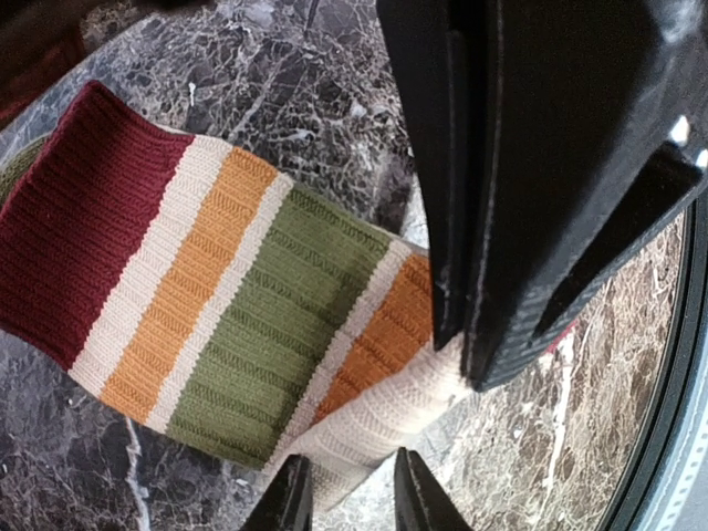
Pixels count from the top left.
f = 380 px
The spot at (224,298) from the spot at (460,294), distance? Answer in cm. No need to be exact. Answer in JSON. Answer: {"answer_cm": 6}
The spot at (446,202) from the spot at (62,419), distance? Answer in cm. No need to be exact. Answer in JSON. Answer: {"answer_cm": 13}
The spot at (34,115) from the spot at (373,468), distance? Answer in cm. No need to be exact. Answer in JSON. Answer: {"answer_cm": 16}
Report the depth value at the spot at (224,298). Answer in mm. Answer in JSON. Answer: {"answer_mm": 102}
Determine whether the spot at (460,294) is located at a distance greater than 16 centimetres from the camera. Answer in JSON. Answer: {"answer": false}
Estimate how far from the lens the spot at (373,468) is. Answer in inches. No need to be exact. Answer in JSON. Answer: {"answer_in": 3}
